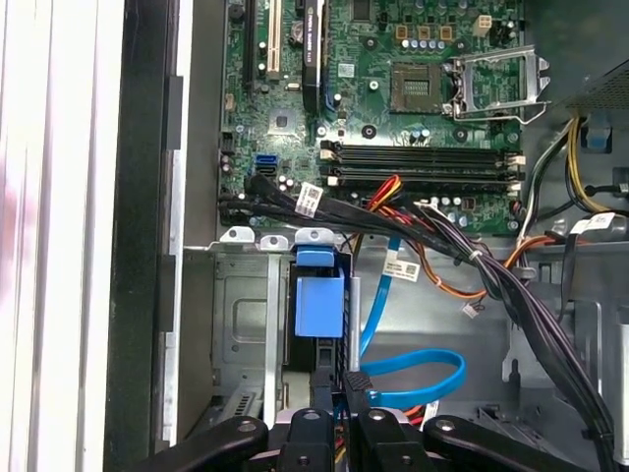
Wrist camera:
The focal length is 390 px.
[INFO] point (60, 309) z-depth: 0.329 m
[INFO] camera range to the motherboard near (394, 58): 0.319 m
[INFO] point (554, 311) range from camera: 0.243 m
